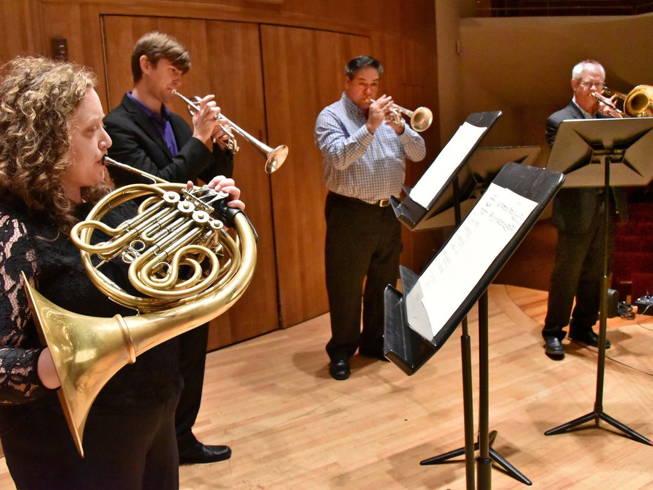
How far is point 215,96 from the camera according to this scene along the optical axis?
3768mm

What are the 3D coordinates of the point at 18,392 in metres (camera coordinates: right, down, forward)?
(-0.57, 0.27, 1.10)

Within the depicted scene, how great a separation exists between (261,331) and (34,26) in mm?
2289

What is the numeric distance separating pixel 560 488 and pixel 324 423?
107 centimetres

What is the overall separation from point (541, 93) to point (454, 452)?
5184 mm

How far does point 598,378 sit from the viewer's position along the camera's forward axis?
268 centimetres

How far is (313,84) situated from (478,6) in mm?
3208

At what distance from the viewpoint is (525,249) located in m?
5.60

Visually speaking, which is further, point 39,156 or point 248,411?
point 248,411

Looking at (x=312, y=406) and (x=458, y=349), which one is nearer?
(x=312, y=406)

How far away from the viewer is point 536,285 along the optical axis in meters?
4.92

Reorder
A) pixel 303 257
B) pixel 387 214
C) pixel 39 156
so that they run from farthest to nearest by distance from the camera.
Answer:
pixel 303 257 → pixel 387 214 → pixel 39 156

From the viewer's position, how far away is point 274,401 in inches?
123

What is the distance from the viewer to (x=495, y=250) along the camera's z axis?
47.7 inches

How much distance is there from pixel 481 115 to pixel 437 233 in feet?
13.1

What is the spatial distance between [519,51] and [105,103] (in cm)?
486

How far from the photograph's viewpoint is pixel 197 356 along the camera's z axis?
242 centimetres

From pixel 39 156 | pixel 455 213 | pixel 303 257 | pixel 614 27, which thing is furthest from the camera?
pixel 614 27

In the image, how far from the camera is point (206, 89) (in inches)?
145

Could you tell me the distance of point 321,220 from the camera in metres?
4.50

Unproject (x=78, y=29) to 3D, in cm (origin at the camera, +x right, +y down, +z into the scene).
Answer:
(-129, -112, 313)

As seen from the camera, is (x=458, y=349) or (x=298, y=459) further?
(x=458, y=349)

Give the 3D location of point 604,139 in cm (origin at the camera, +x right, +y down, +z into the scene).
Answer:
(120, -46, 263)
